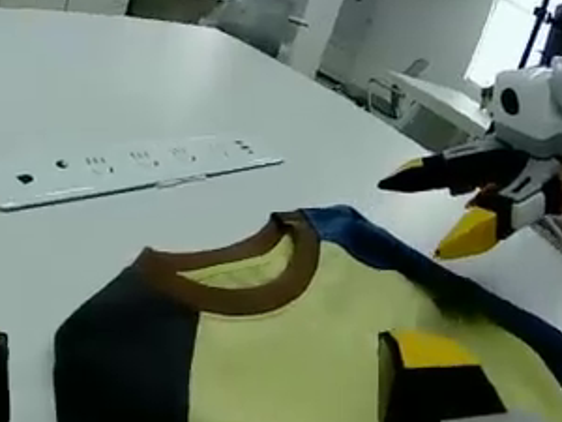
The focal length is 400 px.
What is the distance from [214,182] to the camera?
333 millimetres

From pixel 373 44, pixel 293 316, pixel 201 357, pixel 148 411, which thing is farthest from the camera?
pixel 373 44

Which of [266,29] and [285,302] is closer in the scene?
[285,302]

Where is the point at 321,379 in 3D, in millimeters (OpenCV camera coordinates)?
(26, 91, 202)

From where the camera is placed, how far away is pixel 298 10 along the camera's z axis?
3862mm

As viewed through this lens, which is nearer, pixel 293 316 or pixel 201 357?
pixel 201 357

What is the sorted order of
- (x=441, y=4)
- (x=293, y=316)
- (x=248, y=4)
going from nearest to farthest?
(x=293, y=316)
(x=248, y=4)
(x=441, y=4)

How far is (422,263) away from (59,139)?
323 mm

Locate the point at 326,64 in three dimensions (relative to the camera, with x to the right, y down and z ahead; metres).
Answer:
(0.654, -1.863, 4.889)

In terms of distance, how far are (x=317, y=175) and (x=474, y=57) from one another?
15.464ft

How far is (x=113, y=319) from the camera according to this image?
175 mm

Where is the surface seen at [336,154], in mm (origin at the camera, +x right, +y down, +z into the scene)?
(73, -72, 511)

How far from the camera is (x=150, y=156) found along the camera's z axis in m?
0.323

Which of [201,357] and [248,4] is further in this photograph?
[248,4]

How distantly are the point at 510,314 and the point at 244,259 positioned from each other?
0.228 metres

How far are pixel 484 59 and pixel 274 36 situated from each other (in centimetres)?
301.0

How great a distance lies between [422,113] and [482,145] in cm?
223.0

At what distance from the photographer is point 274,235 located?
29.6 centimetres

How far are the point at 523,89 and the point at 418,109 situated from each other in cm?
228.0

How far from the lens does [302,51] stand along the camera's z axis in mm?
4172

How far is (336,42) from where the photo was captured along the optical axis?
4.826 metres

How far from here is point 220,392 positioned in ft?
0.562

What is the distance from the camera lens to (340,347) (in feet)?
0.746
